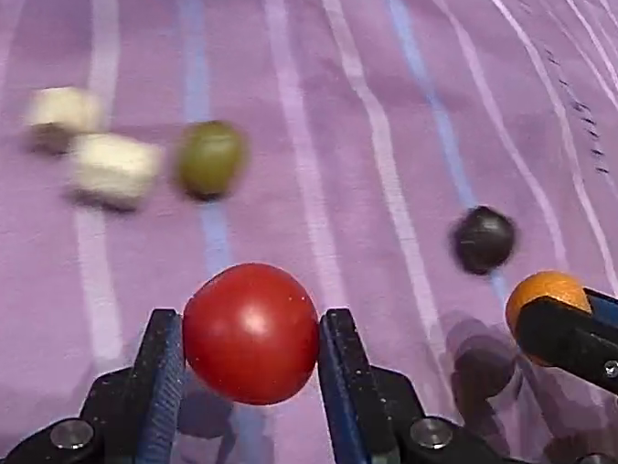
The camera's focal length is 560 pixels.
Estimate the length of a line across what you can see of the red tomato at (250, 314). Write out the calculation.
Physical size ~ 3.0 cm
Opposite edges: (250, 264), (250, 404)
Size in pixels = 404 - 264 = 140 px
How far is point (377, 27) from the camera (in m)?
0.29
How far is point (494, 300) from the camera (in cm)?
22.4
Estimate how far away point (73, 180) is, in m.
0.19
